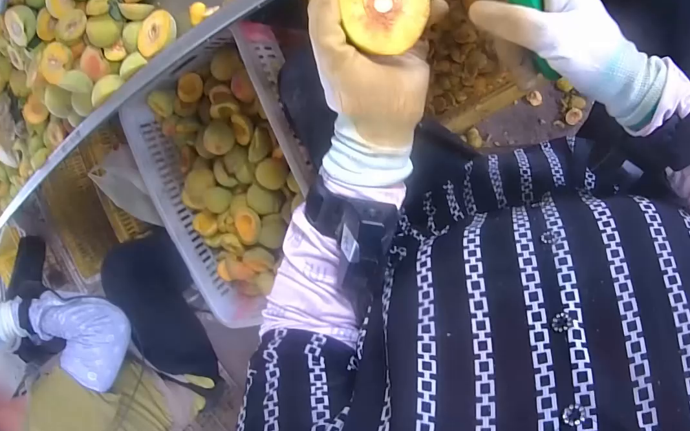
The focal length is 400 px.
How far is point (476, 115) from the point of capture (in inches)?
19.70

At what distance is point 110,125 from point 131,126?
1.034 feet

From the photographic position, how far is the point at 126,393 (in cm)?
61.0

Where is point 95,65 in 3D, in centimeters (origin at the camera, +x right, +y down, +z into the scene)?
(-38.9, -21.0, 48.4)

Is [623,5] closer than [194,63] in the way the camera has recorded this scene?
Yes

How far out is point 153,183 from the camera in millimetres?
746

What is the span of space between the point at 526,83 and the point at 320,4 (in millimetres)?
150

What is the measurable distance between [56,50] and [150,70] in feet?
0.666

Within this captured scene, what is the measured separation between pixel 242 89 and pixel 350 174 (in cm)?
46.1

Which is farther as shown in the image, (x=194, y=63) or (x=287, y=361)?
(x=194, y=63)

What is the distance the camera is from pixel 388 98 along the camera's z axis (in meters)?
0.256

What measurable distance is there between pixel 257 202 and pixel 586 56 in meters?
0.624

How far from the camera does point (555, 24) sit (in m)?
0.185

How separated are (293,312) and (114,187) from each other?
2.531 feet

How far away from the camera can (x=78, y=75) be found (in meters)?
0.464

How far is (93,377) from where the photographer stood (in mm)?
546

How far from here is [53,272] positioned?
130.8cm

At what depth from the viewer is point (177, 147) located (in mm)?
840

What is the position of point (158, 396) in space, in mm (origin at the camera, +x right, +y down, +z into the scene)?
(-423, 409, 750)

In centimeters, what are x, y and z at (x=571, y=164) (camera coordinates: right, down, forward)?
(22.0, -4.6, 33.9)
